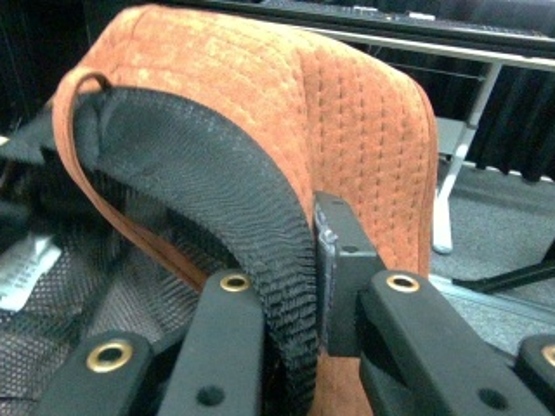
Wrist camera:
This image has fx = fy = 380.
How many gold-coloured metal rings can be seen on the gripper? Four
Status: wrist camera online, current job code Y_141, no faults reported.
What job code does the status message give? Y_141
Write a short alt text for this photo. A dark gripper closes around the black edge of an orange stitched fabric item.
If I'm looking through this camera, how far away is the spot at column 240, row 78 in centimeters? Leave out the unit. 9.0
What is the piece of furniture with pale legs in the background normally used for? It is a table, normally used for putting things on or working at.
